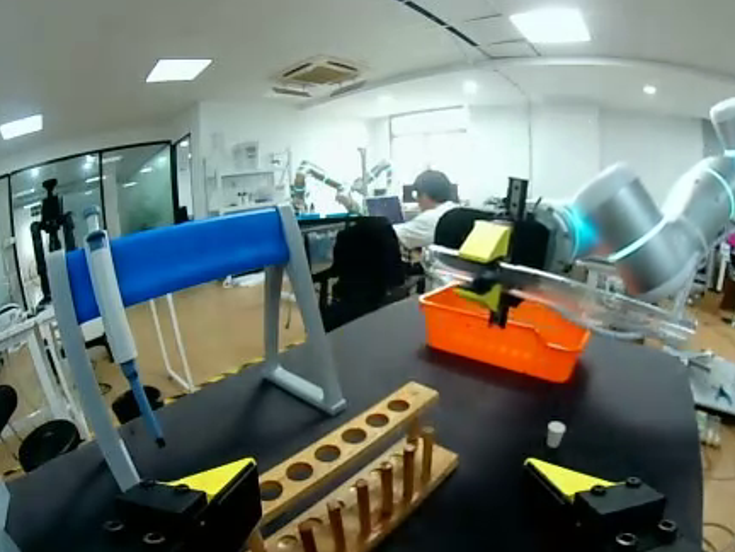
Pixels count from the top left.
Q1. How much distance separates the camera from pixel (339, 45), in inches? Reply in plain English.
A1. Pixel (339, 45) sits 122.9 inches from the camera.

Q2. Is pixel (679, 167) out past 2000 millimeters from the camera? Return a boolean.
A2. true

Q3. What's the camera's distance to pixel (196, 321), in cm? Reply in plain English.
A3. The camera sees pixel (196, 321) at a depth of 315.7 centimeters.

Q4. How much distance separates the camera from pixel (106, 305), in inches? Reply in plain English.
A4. Measured from the camera, pixel (106, 305) is 10.0 inches away.

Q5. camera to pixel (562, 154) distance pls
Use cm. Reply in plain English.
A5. From the lens, pixel (562, 154) is about 443.3 centimeters away.

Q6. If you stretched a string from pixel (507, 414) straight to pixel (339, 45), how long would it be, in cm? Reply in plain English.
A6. The distance separating pixel (507, 414) and pixel (339, 45) is roughly 373.8 centimeters.

